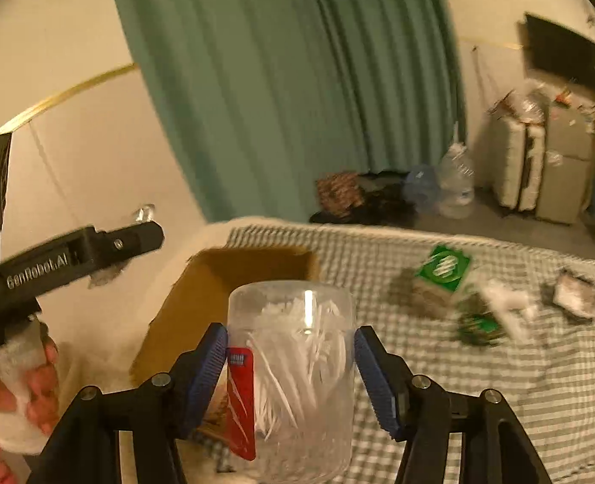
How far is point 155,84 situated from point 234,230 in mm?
543

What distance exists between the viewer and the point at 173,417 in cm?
5.6

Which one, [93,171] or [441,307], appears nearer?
[441,307]

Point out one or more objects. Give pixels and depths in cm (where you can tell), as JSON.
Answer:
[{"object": "clear floss-pick jar", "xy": [291, 379]}, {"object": "dark packet", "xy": [575, 294]}, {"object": "cloth", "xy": [547, 415]}, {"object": "green carton", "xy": [441, 268], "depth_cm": 35.9}]

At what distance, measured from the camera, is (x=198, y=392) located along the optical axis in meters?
0.070

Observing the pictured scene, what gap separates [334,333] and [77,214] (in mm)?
597

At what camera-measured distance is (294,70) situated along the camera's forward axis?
1.205 m

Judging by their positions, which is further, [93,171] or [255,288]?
[93,171]

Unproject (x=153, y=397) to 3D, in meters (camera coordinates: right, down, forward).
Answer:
(-0.042, 0.044, 0.058)

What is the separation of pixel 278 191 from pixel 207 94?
538mm

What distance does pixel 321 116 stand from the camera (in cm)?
153.0

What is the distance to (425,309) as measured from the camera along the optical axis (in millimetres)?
386

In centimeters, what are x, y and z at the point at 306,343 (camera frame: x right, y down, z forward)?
(0.3, 3.7, 9.3)

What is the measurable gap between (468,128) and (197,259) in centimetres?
191.5

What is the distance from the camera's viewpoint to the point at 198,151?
80.1cm

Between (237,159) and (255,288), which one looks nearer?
(255,288)

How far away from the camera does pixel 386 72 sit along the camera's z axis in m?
1.536

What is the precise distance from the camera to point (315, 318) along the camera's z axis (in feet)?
0.316
